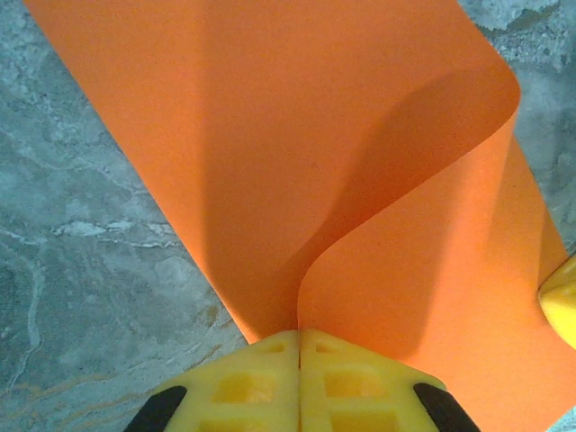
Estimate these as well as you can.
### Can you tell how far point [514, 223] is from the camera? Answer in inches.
4.2 inches

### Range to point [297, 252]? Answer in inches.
3.6 inches

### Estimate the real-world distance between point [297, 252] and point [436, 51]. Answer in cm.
6.7 centimeters

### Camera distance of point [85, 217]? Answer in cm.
8.3 centimeters

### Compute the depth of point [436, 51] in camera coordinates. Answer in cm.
9.6 centimeters

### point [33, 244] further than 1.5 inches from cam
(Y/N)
Y

